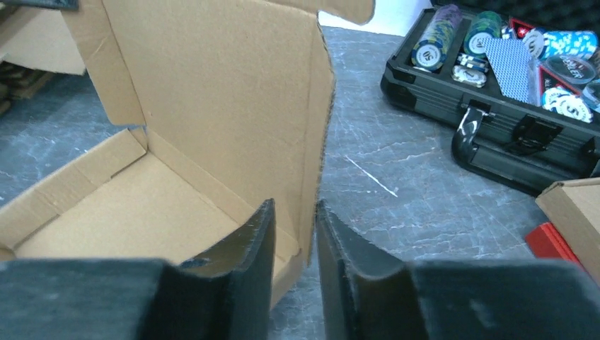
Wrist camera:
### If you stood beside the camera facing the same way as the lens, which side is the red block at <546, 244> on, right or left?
right

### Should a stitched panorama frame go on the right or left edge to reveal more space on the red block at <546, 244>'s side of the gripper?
right

